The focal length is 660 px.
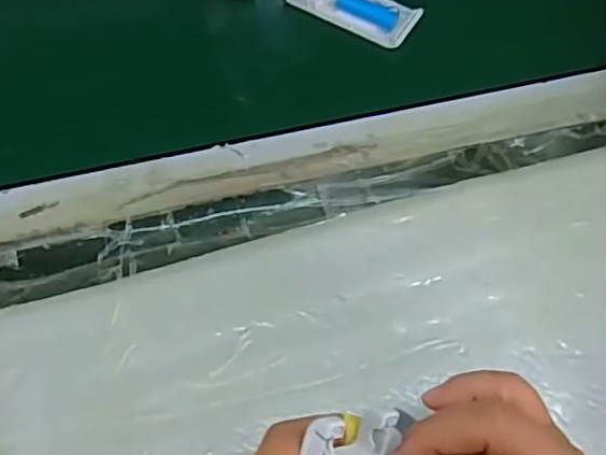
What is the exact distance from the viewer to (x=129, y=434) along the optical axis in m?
0.374

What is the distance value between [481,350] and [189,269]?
18.2 centimetres

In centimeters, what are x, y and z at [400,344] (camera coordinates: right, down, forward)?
(5.6, 7.0, 40.4)

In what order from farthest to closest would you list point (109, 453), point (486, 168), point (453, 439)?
point (486, 168) → point (109, 453) → point (453, 439)

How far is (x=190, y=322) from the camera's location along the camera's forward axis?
400 millimetres

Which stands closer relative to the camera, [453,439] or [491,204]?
[453,439]

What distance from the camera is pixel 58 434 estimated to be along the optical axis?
36.9cm

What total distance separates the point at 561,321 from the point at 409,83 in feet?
0.706

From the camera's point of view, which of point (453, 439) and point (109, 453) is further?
point (109, 453)

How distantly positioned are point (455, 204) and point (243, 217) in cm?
13.7

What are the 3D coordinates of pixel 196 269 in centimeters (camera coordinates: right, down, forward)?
(-7.0, 2.7, 41.4)

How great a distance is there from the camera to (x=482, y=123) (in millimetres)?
481

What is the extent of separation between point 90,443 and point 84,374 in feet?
0.132

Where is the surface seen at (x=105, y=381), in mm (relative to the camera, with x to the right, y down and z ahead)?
(-120, 93, 384)

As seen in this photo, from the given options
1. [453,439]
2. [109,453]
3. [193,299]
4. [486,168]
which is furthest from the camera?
[486,168]

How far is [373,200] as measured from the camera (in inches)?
17.47

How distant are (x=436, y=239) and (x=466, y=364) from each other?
0.079 m

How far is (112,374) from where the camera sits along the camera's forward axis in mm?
385

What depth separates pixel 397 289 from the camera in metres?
0.415

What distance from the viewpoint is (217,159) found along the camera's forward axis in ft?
1.498

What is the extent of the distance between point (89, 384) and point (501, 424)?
0.777ft

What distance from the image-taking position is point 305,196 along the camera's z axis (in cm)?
44.4
